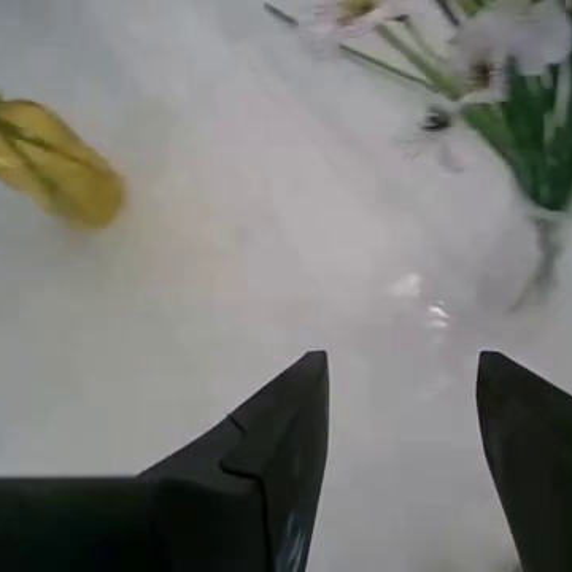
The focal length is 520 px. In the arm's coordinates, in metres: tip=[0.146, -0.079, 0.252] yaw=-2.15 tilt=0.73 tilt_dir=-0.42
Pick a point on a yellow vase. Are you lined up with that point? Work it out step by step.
Yellow vase: at (57, 172)
Spot straight below the gripper: (425, 446)
Gap right in the picture ~ -0.265 m
Gap up in the picture ~ 0.197 m
Picture right, in the arm's axes = (cos(yaw), sin(yaw)) = (cos(-2.15), sin(-2.15)) = (-0.547, -0.837)
Picture up, in the arm's axes = (-sin(yaw), cos(yaw)) = (0.837, -0.547)
Move = gap right * picture right + gap up * picture up = -0.265 * (-0.547, -0.837) + 0.197 * (0.837, -0.547) = (0.310, 0.114) m
Goal = tip + move = (0.146, -0.079) + (0.310, 0.114) = (0.456, 0.035) m
Length of the move = sqrt(0.310**2 + 0.114**2) = 0.330 m
Lined up (within 0.02 m)? 0.330 >= 0.02, so no
